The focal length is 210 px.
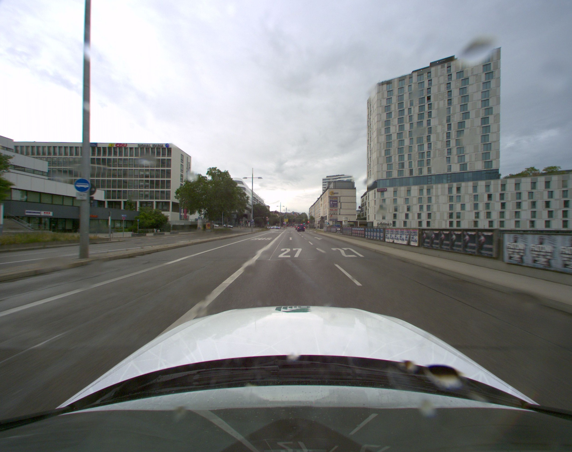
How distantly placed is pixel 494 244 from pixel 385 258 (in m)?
3.89

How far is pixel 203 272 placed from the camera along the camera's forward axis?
7069 millimetres

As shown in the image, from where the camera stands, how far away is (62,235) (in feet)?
66.4

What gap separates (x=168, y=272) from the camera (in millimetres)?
7317

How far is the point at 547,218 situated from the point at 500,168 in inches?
753

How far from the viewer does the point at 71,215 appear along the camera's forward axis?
41861 millimetres

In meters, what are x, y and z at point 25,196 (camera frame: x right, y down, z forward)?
(-42.96, -4.49, 34.74)

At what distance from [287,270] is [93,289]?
202 inches

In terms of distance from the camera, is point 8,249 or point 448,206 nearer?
point 8,249

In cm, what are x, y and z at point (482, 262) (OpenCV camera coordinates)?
(643, 125, 715)

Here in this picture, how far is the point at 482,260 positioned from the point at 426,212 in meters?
82.9

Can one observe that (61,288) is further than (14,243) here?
No

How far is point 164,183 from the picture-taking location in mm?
66585

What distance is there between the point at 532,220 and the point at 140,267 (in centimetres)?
9750

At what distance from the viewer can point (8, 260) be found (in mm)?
10415

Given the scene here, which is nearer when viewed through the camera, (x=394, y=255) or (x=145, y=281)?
(x=145, y=281)

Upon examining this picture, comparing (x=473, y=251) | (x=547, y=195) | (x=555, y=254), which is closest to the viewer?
(x=555, y=254)

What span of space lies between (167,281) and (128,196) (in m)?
70.8

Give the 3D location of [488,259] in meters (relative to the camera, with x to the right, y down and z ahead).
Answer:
(6.46, 1.13, 6.99)

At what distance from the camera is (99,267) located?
26.0 feet

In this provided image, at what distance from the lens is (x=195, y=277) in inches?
251

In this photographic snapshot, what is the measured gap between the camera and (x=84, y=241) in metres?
20.8

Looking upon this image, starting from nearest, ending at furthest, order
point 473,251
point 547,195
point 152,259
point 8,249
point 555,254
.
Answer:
1. point 555,254
2. point 473,251
3. point 152,259
4. point 8,249
5. point 547,195
